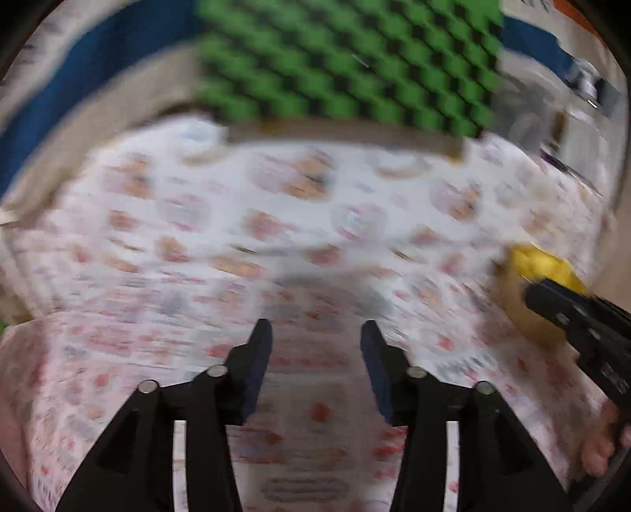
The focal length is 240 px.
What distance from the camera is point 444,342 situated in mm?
164

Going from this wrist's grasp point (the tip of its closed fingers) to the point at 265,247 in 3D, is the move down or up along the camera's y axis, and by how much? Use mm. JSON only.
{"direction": "up", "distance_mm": 47}

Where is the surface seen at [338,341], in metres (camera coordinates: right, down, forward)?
(0.017, 0.056, 0.166)

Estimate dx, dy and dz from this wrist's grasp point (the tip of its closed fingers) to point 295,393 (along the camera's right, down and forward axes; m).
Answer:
(-0.011, 0.045, 0.002)

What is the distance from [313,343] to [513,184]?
224mm

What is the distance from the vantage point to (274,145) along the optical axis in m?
0.138

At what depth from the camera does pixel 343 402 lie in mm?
130

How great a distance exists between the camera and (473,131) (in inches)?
4.39

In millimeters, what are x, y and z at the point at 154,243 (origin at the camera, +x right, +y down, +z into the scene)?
(-140, -17, 179)

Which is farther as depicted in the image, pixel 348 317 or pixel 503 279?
pixel 503 279

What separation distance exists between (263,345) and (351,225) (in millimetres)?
114

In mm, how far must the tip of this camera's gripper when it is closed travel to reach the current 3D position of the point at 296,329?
46

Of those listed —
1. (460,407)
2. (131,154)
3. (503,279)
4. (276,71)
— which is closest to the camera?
(460,407)

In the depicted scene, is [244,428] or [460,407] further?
[244,428]

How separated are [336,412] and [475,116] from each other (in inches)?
7.90

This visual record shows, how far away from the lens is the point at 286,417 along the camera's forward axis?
0.120 meters

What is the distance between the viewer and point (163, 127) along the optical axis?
0.128 meters

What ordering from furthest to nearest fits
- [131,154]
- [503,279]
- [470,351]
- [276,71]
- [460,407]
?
[503,279]
[470,351]
[131,154]
[276,71]
[460,407]

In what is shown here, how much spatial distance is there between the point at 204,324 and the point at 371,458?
0.151 m

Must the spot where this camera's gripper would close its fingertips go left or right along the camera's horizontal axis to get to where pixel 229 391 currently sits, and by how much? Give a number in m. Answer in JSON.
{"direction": "left", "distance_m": 0.028}

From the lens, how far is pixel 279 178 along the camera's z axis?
0.500 ft

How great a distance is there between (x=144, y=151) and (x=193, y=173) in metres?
0.046

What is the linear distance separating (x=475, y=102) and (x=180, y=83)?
8.45 inches

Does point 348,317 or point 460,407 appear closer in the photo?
point 460,407

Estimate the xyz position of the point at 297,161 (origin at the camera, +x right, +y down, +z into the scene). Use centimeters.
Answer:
(-1.1, -6.5, 14.6)

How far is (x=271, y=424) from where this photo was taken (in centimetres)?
11.6

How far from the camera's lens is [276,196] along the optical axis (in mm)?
161
